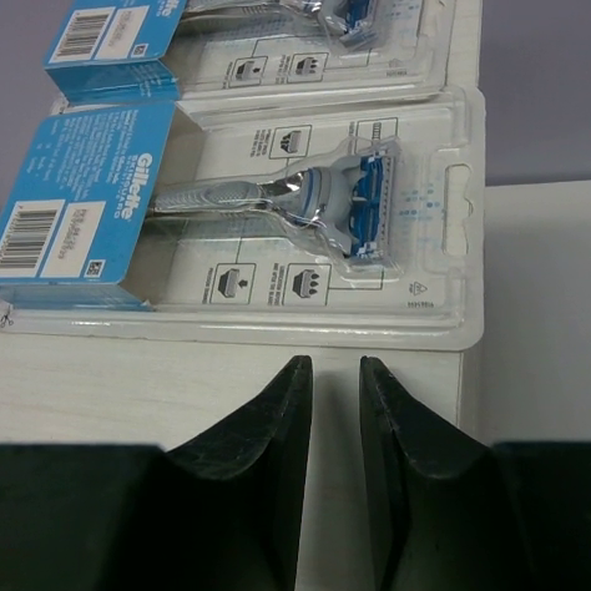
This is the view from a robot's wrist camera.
The longest measurement of the white Gillette Skinguard pack @ x=304, y=225 is around 17.8 cm.
From the white Gillette Skinguard pack @ x=304, y=225 to the blue-and-white box @ x=62, y=243 it is 8.9 cm.
